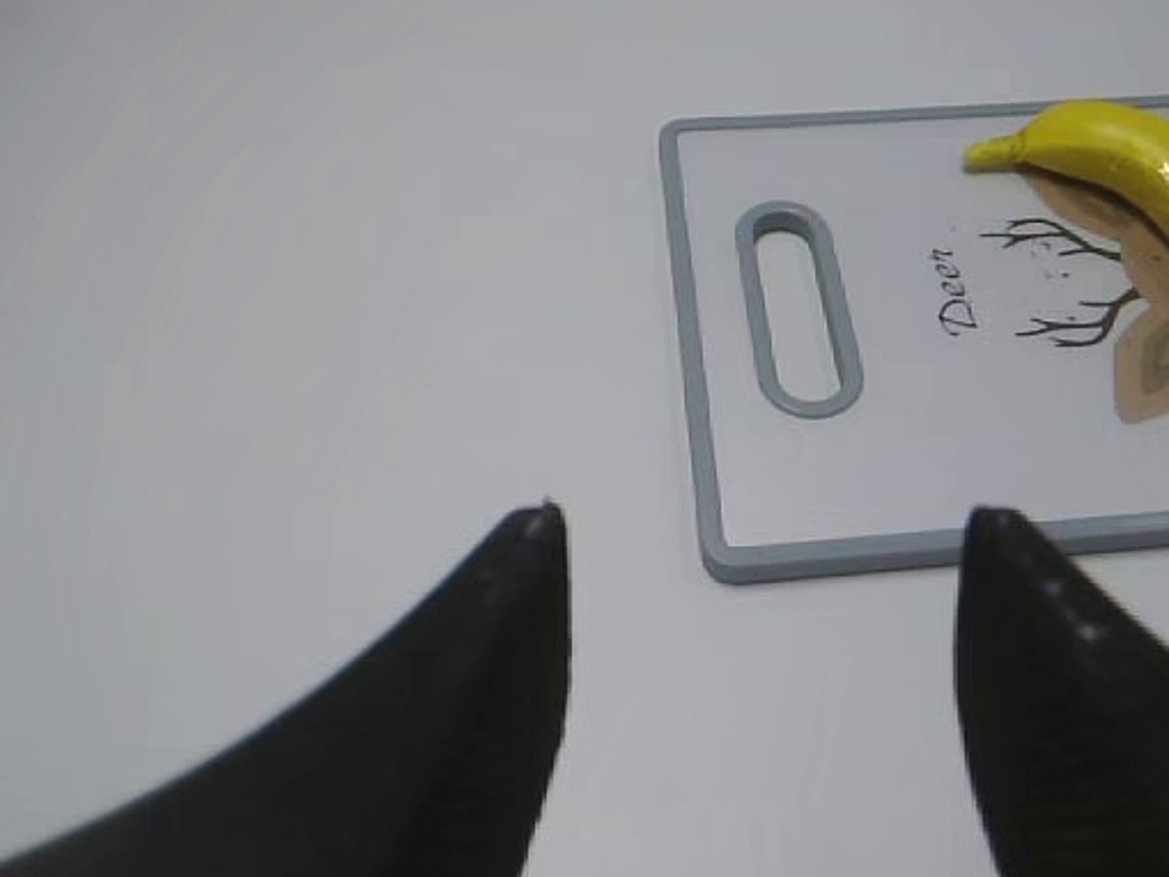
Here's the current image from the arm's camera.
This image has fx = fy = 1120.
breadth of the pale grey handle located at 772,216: 4.2 centimetres
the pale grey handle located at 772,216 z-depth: 48.6 centimetres
